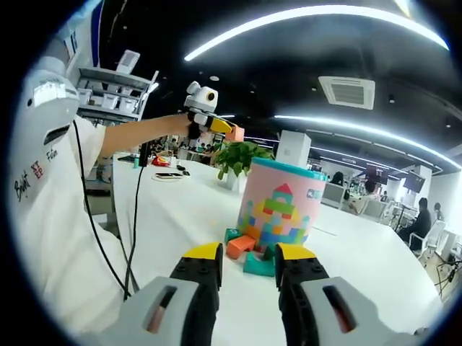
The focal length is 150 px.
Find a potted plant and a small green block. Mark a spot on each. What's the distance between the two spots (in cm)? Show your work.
Potted plant: pixel (233, 160), depth ≈ 79.0 cm
Small green block: pixel (257, 267), depth ≈ 23.3 cm
Difference in the image plane ≈ 25.4 cm
Depth difference = 79.0 − 23.3 = 55.7 cm
Total distance = √(difference in the image plane² + depth difference²) = √(25.4² + 55.7²) = 61.2 cm
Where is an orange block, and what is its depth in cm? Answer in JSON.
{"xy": [244, 243], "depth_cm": 28.7}
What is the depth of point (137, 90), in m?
1.89
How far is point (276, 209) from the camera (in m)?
0.30
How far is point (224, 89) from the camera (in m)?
3.56
